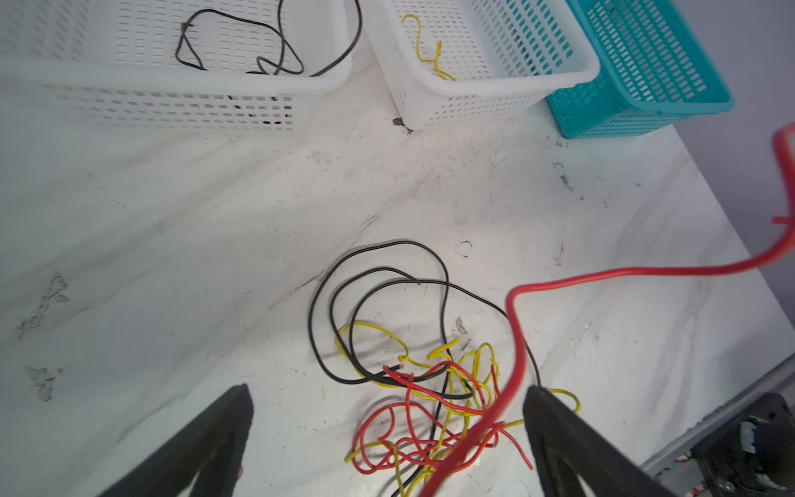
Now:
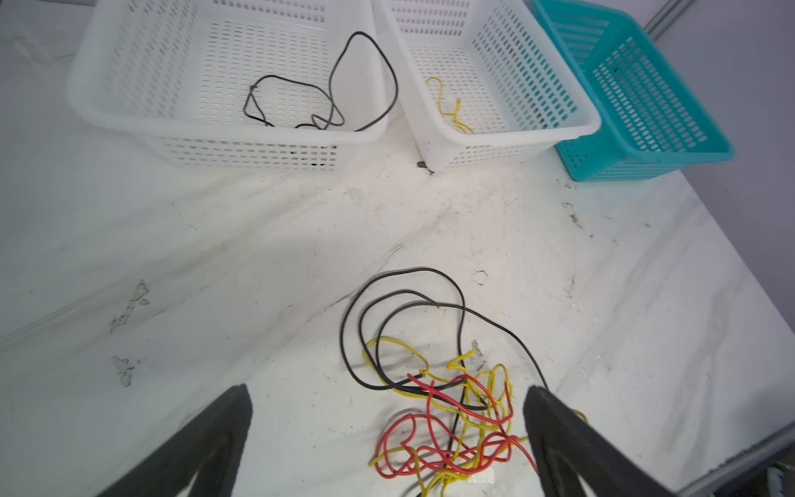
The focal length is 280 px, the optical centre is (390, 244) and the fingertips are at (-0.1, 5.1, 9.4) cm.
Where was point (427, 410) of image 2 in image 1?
[407, 397]
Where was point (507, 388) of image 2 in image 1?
[493, 368]
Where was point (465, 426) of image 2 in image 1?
[449, 413]
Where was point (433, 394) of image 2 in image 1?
[413, 387]
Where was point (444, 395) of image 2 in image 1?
[426, 387]
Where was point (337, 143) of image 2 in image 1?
[290, 93]
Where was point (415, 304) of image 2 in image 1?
[393, 282]
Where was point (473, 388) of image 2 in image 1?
[457, 373]
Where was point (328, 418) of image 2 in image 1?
[298, 415]
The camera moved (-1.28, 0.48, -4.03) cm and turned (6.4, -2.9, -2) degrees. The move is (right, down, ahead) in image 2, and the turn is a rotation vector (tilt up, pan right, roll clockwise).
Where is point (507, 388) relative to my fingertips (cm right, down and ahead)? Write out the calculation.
In image 1: (493, 368)
Lens distortion: small
Without the rotation = (493, 368) rotated by (-6.4, 2.9, 2) degrees = (511, 415)
Shift in y = 415 - 388 = 27 px
Pixels from centre = 415 - 244 = 171 px
Depth = (focal length × move down - pixels from centre × move ahead) / shift = (280 × 0.48 - 171 × (-4.03)) / 27 = (134.4 - (-689.13)) / 27 = 823.53 / 27 = 30.5 cm
Right of the camera ≈ 12.7 cm
Down from the camera ≈ 14.6 cm
From the fingertips = (right, down, depth) - fingertips = (12.7, 14.6, 30.5) - (-0.1, 5.1, 9.4) = (12.8, 9.5, 21.1) cm
Would closing now pinch that exact spot? no
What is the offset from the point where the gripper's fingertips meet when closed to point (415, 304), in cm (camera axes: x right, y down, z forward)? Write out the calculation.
In image 1: (393, 282)
Lens distortion: small, but non-square pixels can throw off triangulation
Estimated depth ≈ 32.5 cm
Right of the camera ≈ 2.9 cm
Down from the camera ≈ 6.5 cm
From the fingertips = (right, down, depth) - fingertips = (2.9, 6.5, 32.5) - (-0.1, 5.1, 9.4) = (3.0, 1.4, 23.1) cm
Would closing now pinch that exact spot? no
